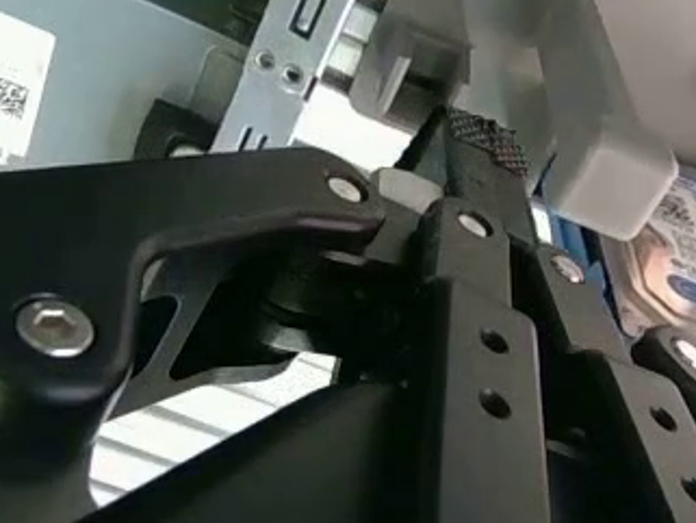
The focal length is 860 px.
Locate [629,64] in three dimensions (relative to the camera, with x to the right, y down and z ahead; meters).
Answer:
(0.120, -0.084, 0.354)

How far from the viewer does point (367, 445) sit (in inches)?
3.24

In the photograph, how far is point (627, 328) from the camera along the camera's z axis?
250 mm

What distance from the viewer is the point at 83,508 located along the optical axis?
7.3 cm

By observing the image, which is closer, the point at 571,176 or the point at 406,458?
the point at 406,458

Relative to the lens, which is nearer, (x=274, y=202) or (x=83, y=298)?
(x=83, y=298)

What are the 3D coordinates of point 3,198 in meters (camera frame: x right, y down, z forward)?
(-0.033, -0.006, 0.084)

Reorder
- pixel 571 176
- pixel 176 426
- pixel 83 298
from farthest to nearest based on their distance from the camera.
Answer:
pixel 176 426
pixel 571 176
pixel 83 298

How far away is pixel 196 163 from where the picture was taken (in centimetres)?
9.9

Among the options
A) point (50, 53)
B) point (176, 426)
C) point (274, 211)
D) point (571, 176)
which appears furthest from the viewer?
point (176, 426)

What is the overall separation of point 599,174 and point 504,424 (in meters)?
0.164

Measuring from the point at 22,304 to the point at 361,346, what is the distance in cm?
4.8

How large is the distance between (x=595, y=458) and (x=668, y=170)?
157 mm

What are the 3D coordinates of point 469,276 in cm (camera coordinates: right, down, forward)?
(1.5, 0.2, 10.7)

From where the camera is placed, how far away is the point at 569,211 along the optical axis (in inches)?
9.45

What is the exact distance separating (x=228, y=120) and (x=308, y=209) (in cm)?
10.8

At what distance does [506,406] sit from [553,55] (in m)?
0.261

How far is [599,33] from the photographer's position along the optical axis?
298mm

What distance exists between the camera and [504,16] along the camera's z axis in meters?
0.349

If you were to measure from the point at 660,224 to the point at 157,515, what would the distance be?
28.2 centimetres

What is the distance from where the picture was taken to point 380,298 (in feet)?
0.361

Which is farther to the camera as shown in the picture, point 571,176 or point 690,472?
point 571,176

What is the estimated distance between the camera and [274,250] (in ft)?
0.336
